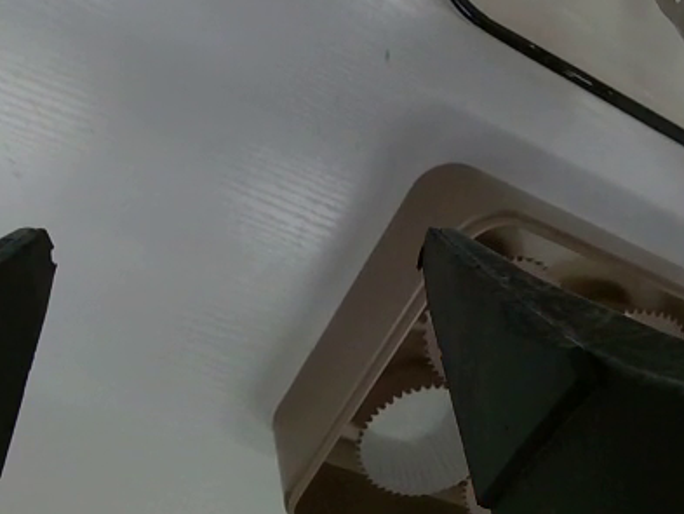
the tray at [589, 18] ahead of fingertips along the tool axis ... 156mm.
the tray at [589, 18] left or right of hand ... Right.
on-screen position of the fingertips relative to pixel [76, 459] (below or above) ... Above.
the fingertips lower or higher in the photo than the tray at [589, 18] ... Lower.
